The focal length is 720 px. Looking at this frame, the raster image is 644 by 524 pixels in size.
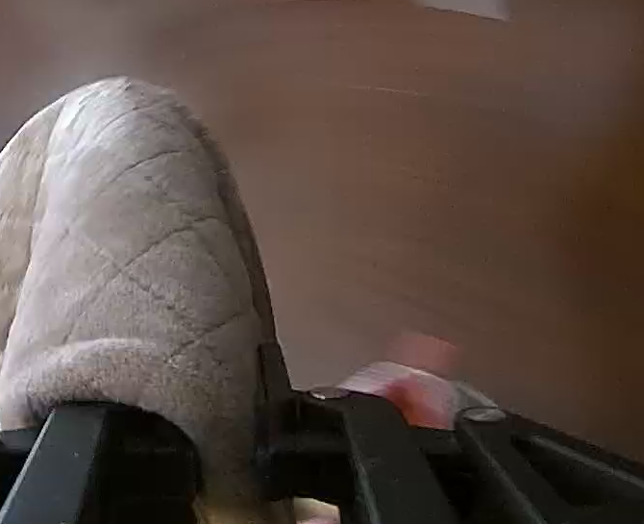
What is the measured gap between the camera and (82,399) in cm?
9.5

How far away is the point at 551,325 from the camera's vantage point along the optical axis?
0.39 metres

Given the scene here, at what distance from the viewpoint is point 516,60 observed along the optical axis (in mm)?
559

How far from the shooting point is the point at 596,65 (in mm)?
513

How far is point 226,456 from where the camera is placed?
96 mm

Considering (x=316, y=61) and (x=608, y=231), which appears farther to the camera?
(x=316, y=61)

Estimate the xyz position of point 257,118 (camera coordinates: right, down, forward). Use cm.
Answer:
(-6.1, -13.7, 67.8)

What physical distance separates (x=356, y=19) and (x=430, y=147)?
0.823 feet

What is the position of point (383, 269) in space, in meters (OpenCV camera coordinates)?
(0.041, 0.006, 0.480)

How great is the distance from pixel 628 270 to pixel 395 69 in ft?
1.05

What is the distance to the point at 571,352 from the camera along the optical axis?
372 mm

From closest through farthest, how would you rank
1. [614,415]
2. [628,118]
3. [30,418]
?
[30,418]
[614,415]
[628,118]

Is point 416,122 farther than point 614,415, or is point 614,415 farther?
point 416,122

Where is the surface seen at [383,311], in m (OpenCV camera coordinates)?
(0.040, 0.032, 0.454)

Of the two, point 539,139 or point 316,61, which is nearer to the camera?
point 539,139

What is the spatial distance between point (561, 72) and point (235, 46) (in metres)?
0.42

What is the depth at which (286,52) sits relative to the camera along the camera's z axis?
0.74 meters

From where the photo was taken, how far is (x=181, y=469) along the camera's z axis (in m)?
0.09

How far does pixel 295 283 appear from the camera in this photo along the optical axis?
50.9 cm

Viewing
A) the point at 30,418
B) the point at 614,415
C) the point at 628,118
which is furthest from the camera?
the point at 628,118

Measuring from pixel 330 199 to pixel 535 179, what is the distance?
0.16 m

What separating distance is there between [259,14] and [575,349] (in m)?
0.62

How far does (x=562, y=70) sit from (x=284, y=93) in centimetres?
28.0
